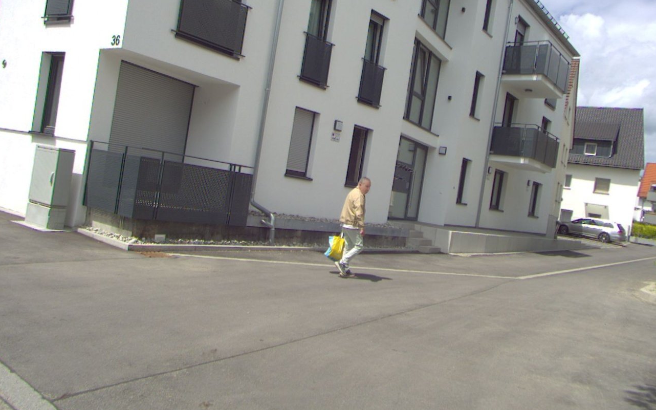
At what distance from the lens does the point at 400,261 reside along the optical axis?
11.8m

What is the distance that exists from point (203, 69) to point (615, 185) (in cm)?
4135

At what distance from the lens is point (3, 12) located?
1087 centimetres

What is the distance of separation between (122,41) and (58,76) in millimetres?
2563

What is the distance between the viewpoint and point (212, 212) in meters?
9.55

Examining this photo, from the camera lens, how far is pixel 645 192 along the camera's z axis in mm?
77980

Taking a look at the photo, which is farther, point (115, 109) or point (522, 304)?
point (115, 109)

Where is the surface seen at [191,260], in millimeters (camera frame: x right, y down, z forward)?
(-2234, 865, 8284)

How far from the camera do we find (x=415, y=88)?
1572cm

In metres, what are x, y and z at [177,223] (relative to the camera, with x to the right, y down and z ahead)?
(-2.73, 0.33, 9.12)

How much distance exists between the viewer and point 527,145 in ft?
59.0

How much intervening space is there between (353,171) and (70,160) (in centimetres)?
791

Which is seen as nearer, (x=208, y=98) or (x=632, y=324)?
(x=632, y=324)

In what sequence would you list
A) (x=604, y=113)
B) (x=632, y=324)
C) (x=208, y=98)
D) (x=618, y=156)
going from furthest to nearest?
(x=604, y=113) → (x=618, y=156) → (x=208, y=98) → (x=632, y=324)

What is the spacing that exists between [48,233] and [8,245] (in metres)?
1.10

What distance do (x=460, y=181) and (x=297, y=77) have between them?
8174 millimetres

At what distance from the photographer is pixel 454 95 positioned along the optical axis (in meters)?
17.0

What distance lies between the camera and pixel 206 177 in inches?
365

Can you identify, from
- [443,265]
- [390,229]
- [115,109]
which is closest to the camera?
[115,109]

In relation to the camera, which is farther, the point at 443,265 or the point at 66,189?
the point at 443,265

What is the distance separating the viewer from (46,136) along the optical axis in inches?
382

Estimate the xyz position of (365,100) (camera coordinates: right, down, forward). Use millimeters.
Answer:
(966, -2646, 13227)

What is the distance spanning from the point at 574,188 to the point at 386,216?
3485cm
